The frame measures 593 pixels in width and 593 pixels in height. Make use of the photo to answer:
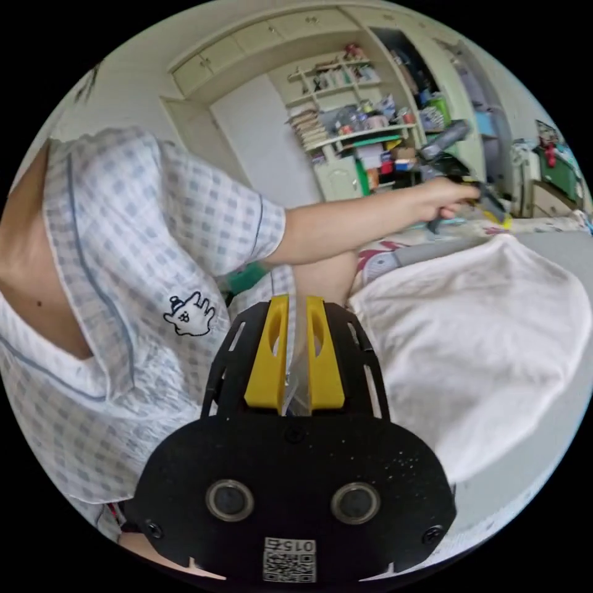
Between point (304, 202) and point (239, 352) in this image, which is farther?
point (304, 202)

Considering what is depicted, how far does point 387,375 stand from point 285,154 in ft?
7.81

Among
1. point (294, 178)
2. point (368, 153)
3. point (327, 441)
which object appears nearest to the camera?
point (327, 441)

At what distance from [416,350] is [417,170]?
5.099 feet

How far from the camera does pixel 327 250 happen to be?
252mm

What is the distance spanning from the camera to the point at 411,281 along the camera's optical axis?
0.668 feet

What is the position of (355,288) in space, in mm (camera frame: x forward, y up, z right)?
(280, 19, 95)

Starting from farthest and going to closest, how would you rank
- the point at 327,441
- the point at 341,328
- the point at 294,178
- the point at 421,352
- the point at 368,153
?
the point at 294,178 → the point at 368,153 → the point at 421,352 → the point at 341,328 → the point at 327,441

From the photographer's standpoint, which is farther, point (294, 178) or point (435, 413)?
point (294, 178)

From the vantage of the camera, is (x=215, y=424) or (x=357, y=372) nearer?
(x=215, y=424)

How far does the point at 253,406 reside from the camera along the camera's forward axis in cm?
5.8

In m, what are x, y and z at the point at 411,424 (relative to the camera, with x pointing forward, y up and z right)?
(0.107, -0.105, 0.096)

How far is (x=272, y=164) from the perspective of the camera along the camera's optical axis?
1.77 meters

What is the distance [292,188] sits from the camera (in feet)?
6.42

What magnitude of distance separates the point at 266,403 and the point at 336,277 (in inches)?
10.16

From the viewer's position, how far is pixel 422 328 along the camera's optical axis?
0.16 m

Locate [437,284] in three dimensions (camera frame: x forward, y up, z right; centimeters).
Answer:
(17.9, 2.0, 17.6)

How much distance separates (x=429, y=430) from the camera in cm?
9.2

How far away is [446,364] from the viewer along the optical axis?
0.384 feet

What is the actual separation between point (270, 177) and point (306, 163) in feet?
1.59

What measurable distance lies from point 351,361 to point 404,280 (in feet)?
0.63

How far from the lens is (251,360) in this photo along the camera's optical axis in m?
0.07

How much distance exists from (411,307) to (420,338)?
0.04 m
